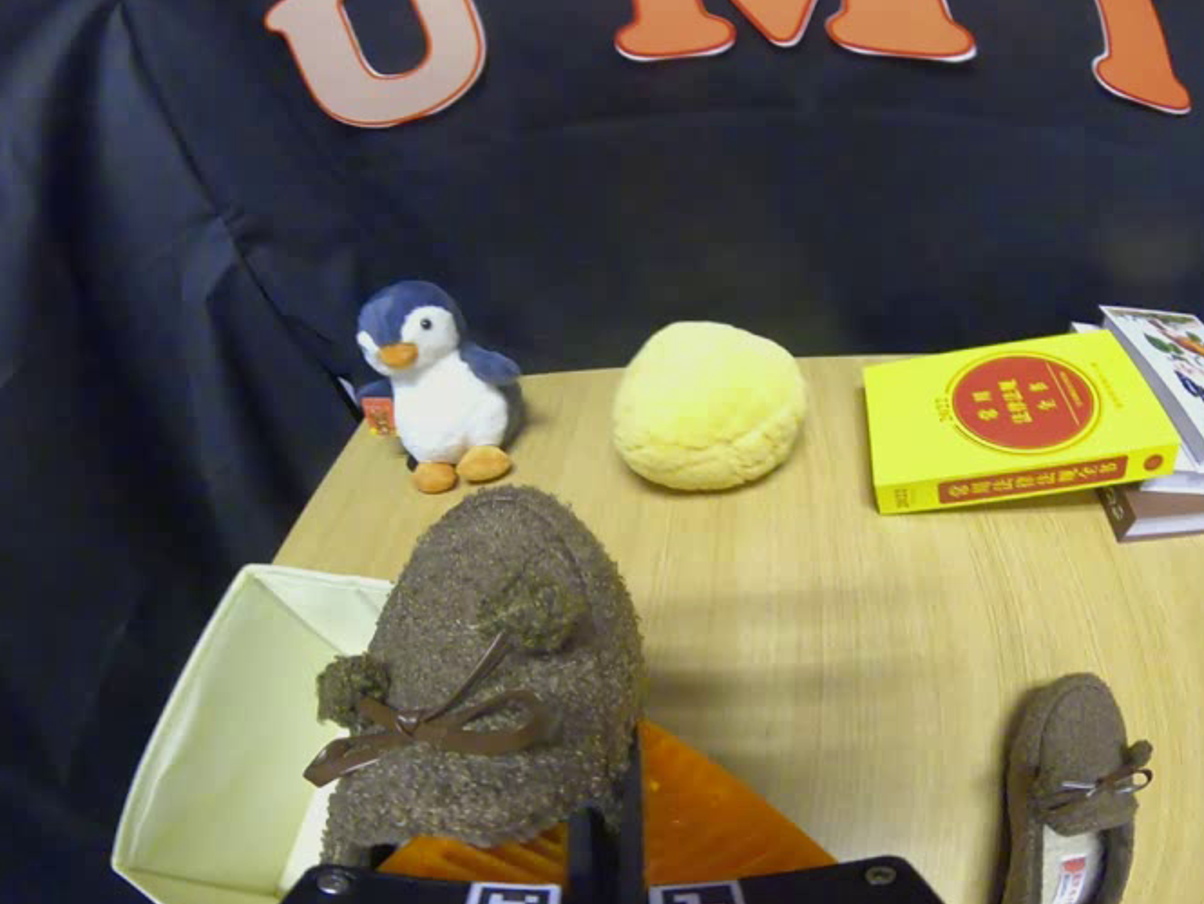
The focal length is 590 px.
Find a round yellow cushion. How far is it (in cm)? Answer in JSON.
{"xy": [708, 404], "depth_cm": 45.3}
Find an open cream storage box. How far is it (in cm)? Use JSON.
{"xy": [230, 749], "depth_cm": 28.5}
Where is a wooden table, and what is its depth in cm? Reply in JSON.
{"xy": [882, 642], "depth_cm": 37.7}
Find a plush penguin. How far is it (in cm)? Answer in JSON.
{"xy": [437, 384], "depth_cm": 54.4}
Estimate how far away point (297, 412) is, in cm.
94.5
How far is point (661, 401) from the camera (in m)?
0.467
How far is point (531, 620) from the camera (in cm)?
12.2
